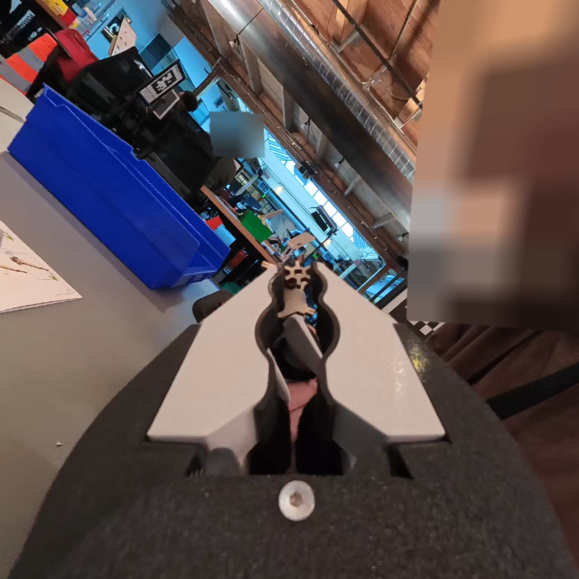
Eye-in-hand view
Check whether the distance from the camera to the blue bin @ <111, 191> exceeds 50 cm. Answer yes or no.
no
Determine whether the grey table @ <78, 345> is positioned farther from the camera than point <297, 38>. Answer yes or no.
no
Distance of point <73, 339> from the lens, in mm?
253
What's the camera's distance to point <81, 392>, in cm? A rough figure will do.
22
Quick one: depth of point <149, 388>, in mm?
75
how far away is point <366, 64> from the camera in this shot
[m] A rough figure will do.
3.84
